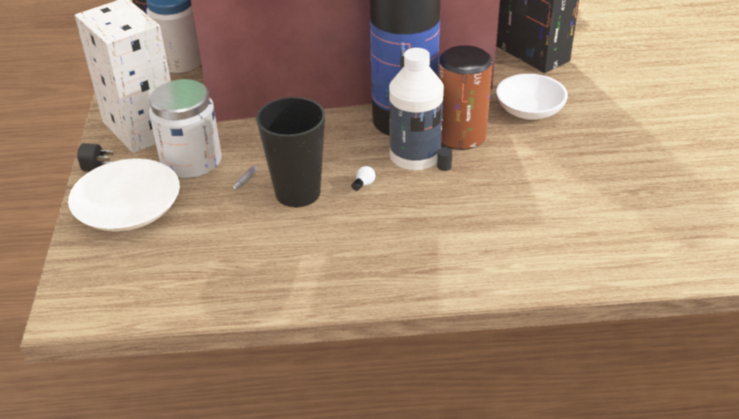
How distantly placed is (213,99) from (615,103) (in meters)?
0.555

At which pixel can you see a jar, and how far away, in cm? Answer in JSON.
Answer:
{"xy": [185, 127], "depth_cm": 106.2}

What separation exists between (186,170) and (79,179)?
141 millimetres

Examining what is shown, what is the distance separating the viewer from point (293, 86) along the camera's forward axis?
1.199 metres

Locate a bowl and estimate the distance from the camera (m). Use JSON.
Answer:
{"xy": [532, 96], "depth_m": 1.236}

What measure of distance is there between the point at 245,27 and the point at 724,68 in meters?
0.699

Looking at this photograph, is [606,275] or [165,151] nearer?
[606,275]

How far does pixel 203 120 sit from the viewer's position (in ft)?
3.513

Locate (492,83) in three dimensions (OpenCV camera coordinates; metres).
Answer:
(0.176, -0.179, 1.253)

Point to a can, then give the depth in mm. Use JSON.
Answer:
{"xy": [464, 96], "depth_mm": 1093}

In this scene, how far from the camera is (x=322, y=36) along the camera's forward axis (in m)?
1.157

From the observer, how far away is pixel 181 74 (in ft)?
4.291

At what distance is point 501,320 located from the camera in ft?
3.096

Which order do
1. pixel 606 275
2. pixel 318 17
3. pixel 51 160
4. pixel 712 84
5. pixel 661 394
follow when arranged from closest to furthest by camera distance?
pixel 606 275 → pixel 318 17 → pixel 712 84 → pixel 661 394 → pixel 51 160

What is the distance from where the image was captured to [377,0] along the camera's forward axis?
3.483 ft

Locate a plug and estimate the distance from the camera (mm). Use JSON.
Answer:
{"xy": [92, 156], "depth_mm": 1106}

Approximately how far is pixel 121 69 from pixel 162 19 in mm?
187

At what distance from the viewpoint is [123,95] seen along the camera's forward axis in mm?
1105

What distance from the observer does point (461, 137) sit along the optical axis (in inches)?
44.62

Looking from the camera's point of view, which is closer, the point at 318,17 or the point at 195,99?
the point at 195,99

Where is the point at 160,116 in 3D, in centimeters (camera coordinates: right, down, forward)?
(-25.1, -11.2, 105.9)
